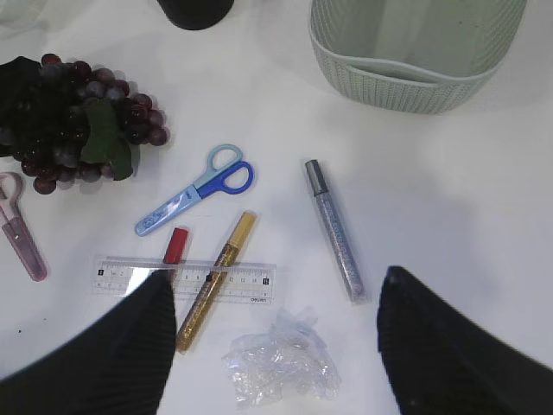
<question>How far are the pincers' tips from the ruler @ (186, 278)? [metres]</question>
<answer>0.268 m.</answer>
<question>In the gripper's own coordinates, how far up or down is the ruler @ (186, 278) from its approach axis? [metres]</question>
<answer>Down 0.151 m.</answer>
